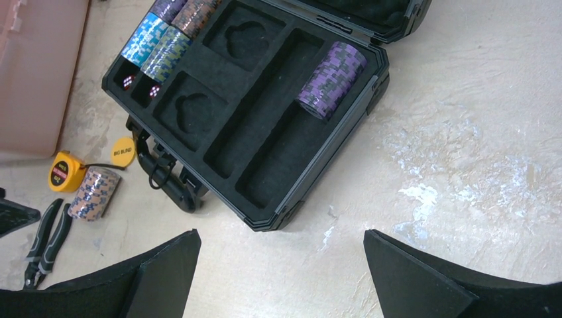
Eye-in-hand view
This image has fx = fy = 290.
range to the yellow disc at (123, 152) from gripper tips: 37.3 cm.
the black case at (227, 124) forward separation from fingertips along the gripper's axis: 17.5 cm.
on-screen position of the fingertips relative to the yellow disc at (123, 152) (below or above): Below.
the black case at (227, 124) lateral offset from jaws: Left 5.9 cm.
